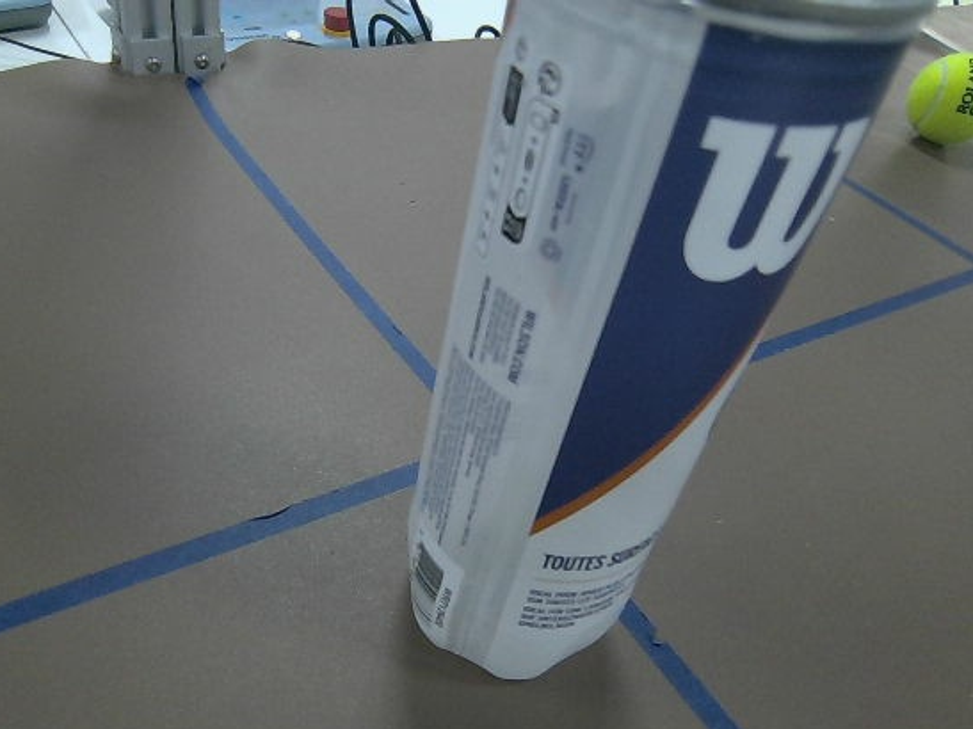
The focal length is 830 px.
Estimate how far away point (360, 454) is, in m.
0.334
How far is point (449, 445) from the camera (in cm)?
21.5
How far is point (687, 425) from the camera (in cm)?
18.6
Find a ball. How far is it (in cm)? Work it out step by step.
Pixel: (956, 98)
Endpoints: (946, 55), (963, 140)
Size in pixels = sqrt((963 - 946)^2 + (140 - 55)^2) = 87 px
True size: about 6.7 cm
Distance from the camera = focal length * true size / size in pixels = 830 * 6.7 / 87 = 63.9 cm
